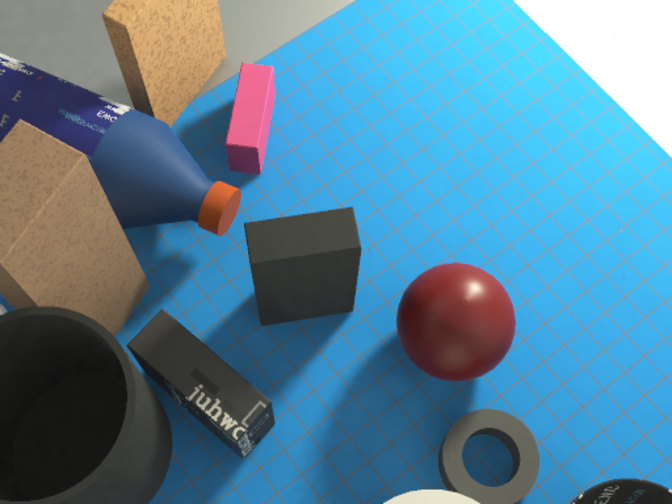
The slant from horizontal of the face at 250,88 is 0°.
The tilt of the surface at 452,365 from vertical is 25°.
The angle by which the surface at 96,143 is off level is 10°.
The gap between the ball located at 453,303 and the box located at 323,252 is 2.5 centimeters.
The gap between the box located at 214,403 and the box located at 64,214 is 2.8 centimeters.
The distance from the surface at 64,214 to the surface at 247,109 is 18.1 centimeters.
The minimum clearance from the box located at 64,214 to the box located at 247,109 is 9.1 centimeters.
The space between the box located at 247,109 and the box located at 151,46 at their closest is 2.7 centimeters.
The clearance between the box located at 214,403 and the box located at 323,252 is 3.8 centimeters.
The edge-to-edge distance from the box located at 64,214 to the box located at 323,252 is 6.4 centimeters.
